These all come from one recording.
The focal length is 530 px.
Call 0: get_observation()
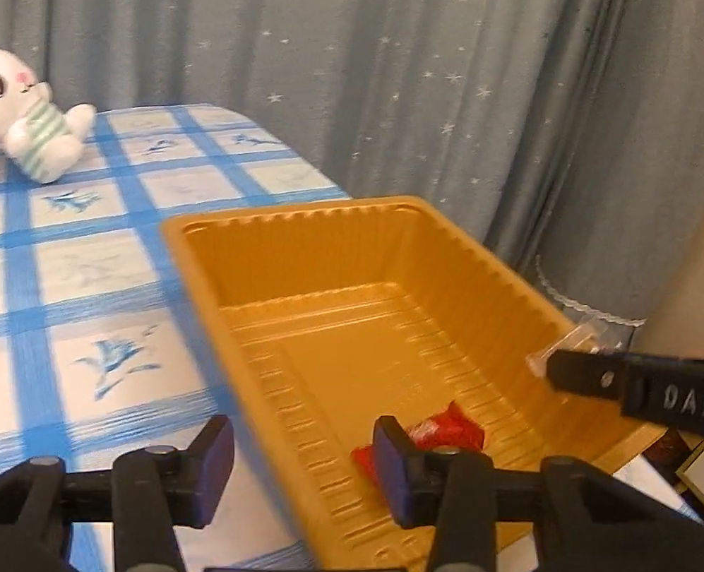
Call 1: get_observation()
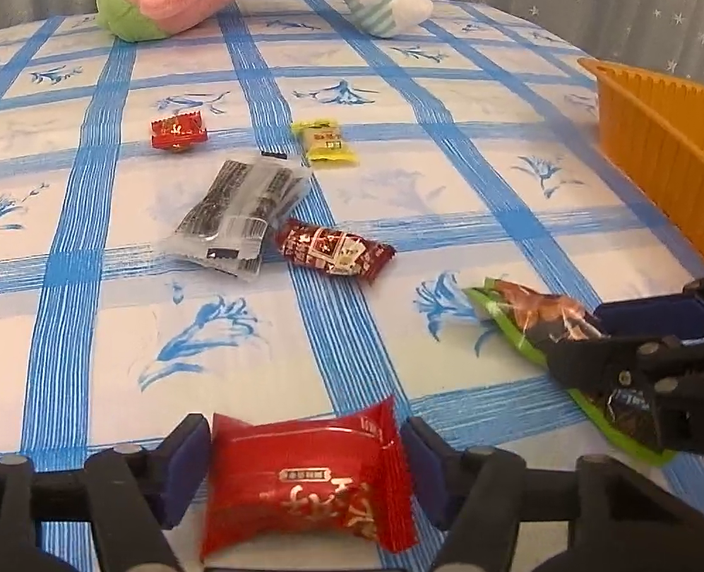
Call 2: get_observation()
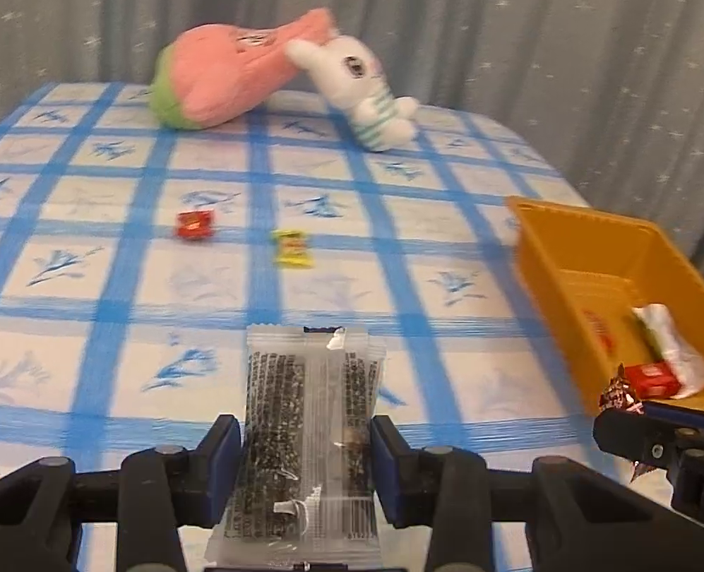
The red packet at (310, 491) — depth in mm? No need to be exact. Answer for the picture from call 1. Somewhere near 128mm.
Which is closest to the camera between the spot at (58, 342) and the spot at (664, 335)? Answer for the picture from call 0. That's the spot at (58, 342).
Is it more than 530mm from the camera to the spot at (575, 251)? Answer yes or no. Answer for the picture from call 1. No
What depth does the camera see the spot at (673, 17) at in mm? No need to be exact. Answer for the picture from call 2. About 888mm from the camera.
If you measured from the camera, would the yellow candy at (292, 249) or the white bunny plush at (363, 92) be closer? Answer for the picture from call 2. That's the yellow candy.
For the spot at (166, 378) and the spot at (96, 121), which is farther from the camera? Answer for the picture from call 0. The spot at (96, 121), I'd say.
